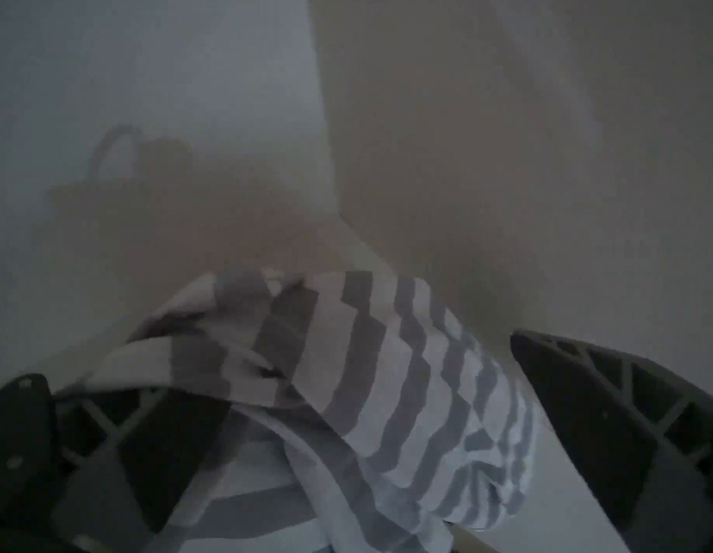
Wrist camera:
<question>Point (439, 141) — depth, in centimetres?</question>
<answer>25.5 cm</answer>
<question>Distance of point (634, 105) from the lens, in centimetres?</question>
<answer>12.9 cm</answer>
<question>How far back from the lens is point (169, 490), in centimetres?</question>
<answer>7.6 cm</answer>
<question>Check: point (252, 122) nearer than 69 cm to camera? Return a boolean.</question>
<answer>true</answer>
<question>Of point (626, 296) and point (206, 442), which lies nearer to the camera?</question>
<answer>point (206, 442)</answer>
<question>distance from camera to point (349, 158), in centimetres?</question>
<answer>39.8 cm</answer>
